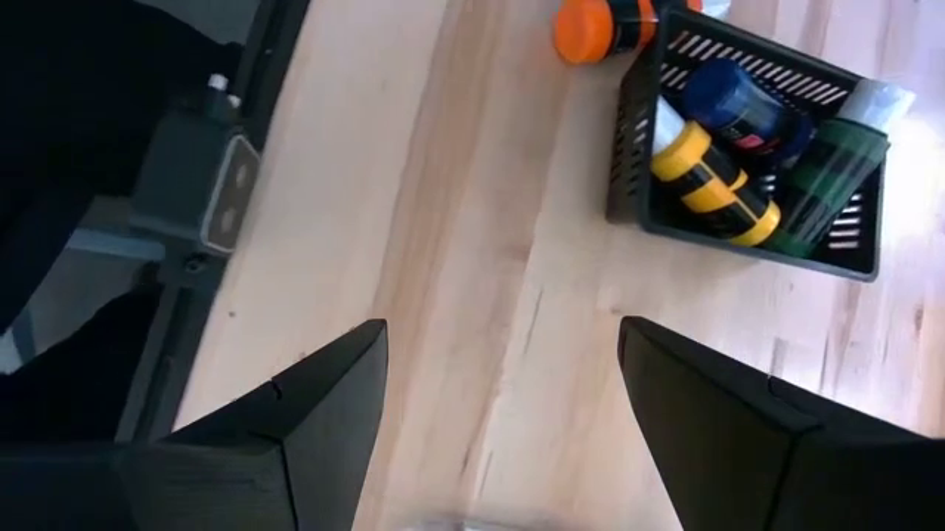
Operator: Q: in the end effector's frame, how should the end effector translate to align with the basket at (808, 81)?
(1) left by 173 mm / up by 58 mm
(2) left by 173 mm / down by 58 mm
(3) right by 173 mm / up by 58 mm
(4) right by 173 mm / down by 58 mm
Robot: (3)
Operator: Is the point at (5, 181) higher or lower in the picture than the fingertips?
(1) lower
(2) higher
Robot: (2)
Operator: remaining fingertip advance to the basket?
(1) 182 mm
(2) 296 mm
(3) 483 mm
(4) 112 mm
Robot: (1)
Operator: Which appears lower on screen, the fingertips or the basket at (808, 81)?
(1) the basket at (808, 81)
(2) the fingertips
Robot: (2)
